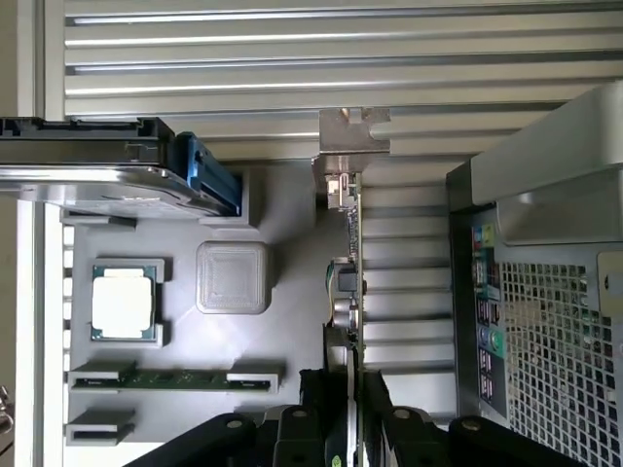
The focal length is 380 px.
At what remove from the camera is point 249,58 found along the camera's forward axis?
12.01 inches

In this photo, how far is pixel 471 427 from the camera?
0.302 ft

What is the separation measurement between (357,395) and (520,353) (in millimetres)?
143

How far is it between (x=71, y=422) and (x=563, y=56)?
18.23 inches

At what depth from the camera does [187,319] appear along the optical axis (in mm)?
287

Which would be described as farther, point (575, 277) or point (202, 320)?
point (202, 320)

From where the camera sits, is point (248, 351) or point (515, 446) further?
point (248, 351)

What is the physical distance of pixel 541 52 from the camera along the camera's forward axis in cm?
30.6

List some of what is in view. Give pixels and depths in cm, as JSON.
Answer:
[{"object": "grey square block", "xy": [235, 276], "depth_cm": 15.0}, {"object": "memory stick", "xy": [176, 377], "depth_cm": 27.4}, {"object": "processor chip", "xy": [124, 303], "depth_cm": 27.4}, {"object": "gpu", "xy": [351, 293], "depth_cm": 14.4}, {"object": "drive", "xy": [88, 156], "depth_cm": 14.4}]

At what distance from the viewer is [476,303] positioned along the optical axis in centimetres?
27.5

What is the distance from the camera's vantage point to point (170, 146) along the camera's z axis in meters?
0.150

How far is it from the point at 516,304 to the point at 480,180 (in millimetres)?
76

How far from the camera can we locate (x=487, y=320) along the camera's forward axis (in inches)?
10.21

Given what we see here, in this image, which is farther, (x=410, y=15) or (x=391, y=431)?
(x=410, y=15)

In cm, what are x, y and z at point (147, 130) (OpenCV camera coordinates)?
(-6.2, -4.0, 14.4)

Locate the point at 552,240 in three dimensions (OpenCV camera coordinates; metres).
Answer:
(0.116, 0.001, 0.183)

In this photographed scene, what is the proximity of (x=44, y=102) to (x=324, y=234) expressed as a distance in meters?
0.252

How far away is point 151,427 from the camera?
0.283 m
